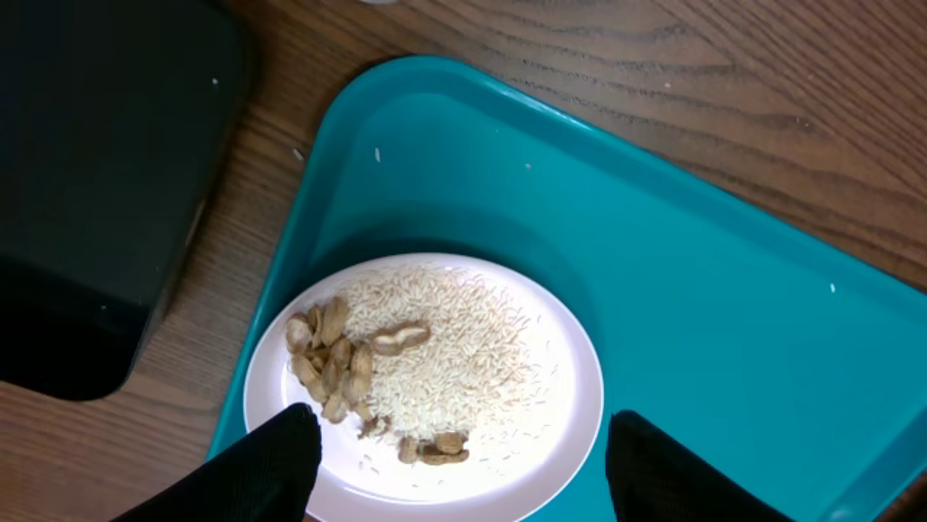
Prompt: Identify whether the teal tray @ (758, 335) is left or right of the gripper in the image. Use a full sentence.
Response: Compared with the jaws, the teal tray is off to the right.

Prompt: Distance between end-effector fingertips and the white bowl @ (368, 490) in millimetres? Use a full sentence.
Response: Right now, the white bowl is 218 mm from the gripper tips.

Prompt: In the direction the fingers point, how far is the teal tray ahead of the jaws in millimetres? Use a full sentence.
Response: Along the gripper's pointing direction, the teal tray lies ahead of the fingertips by 150 mm.

